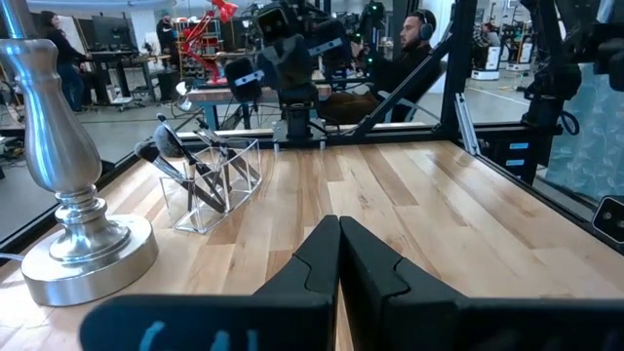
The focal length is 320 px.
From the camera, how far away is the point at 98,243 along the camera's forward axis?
333 mm

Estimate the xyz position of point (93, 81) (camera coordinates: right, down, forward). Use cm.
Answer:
(-303.4, -132.4, 428.5)

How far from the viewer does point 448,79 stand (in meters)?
0.71

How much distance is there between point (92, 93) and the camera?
433.7 cm

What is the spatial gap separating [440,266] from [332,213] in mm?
169

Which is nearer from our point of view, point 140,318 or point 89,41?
point 140,318

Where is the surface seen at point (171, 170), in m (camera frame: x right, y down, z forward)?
(-0.186, -0.010, 0.409)

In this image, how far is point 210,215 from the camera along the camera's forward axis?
1.509 ft

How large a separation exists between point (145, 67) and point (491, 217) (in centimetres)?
525.2

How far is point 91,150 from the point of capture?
1.044 ft

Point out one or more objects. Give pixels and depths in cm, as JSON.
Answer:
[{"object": "holder", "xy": [211, 180], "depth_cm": 45.6}]

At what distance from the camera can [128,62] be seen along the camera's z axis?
4506 millimetres

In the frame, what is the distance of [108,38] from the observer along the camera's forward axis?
14.014 feet

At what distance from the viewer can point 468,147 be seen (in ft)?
2.21

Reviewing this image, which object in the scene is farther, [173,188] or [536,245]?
[173,188]

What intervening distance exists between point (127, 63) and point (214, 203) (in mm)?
5074

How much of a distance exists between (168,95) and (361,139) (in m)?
4.79

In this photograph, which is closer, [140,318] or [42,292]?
[140,318]
